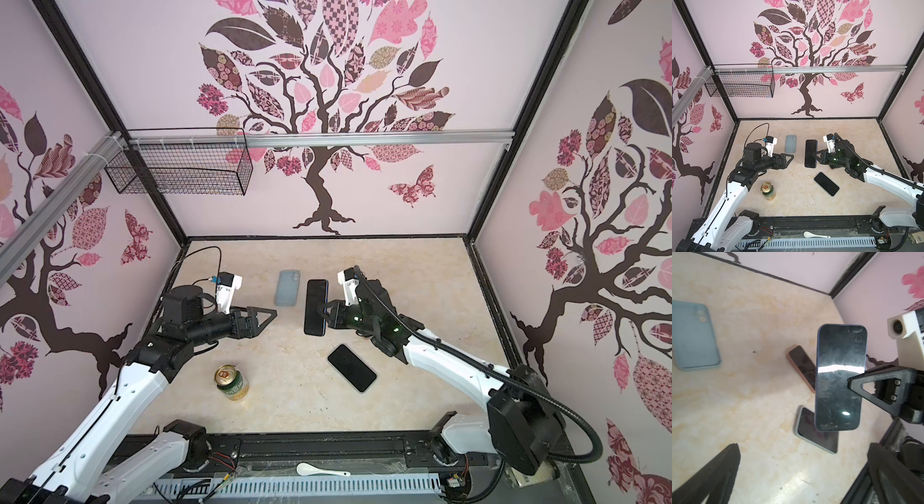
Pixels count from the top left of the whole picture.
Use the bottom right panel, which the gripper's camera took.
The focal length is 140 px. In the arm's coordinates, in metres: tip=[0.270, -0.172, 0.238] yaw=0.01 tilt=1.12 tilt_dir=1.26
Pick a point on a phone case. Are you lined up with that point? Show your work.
Phone case: pixel (692, 335)
Where the gripper would land if lowered vertically: (731, 462)
Gap right in the image ≈ -0.131 m
Gap up in the image ≈ 0.212 m
Image right, in the arm's axes = (cos(yaw), sin(yaw)) = (cos(0.01), sin(0.01)) = (1.000, 0.010)
Image up, in the arm's axes = (-sin(yaw), cos(yaw)) = (-0.010, 1.000)
Move = gap right × image right + gap up × image up = -0.131 × (1.000, 0.010) + 0.212 × (-0.010, 1.000) = (-0.133, 0.211) m
Target = tip + move = (0.270, -0.172) + (-0.133, 0.211) = (0.137, 0.039) m
Length of the move = √((-0.133)² + 0.211²) = 0.249 m
Lined up (within 0.02 m)? 0.249 ≥ 0.02, so no
